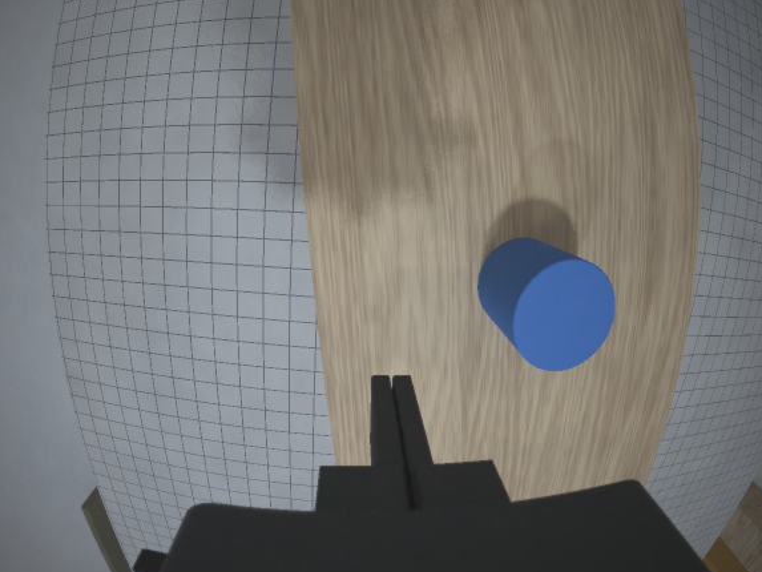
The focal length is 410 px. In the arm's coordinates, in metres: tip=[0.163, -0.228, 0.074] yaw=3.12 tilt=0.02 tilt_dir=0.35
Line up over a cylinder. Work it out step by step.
Cylinder: at (547, 302)
Where the gripper would land: (375, 283)
Gap right in the picture ≈ 0.080 m
Gap up in the picture ≈ 0.009 m (measured in the arm's xy plane; from this camera angle, the point appears below the landing spot)
Picture right, in the arm's axes = (cos(yaw), sin(yaw)) = (cos(3.12), sin(3.12)) = (-1.000, 0.022)
Picture up, in the arm's axes = (-sin(yaw), cos(yaw)) = (-0.022, -1.000)
Move = gap right × picture right + gap up × picture up = 0.080 × (-1.000, 0.022) + 0.009 × (-0.022, -1.000) = (-0.080, -0.007) m
Target = tip + move = (0.163, -0.228) + (-0.080, -0.007) = (0.083, -0.235) m
Distance to move = √((-0.080)² + (-0.007)²) = 0.080 m
Lined up already (within 0.02 m)? 0.080 ≥ 0.02, so no
